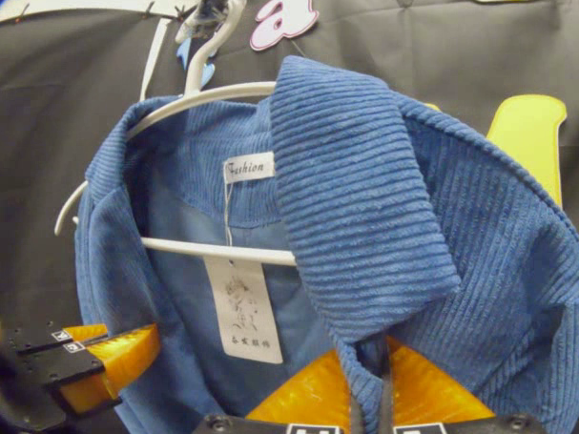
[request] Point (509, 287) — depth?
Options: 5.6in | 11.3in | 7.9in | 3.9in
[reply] 3.9in
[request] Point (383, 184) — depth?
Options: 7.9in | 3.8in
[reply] 3.8in
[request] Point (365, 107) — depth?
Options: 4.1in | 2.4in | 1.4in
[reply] 4.1in
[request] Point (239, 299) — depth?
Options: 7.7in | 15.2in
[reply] 7.7in
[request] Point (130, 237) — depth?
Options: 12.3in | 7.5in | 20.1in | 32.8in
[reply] 7.5in
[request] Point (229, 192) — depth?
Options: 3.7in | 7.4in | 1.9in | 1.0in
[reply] 7.4in
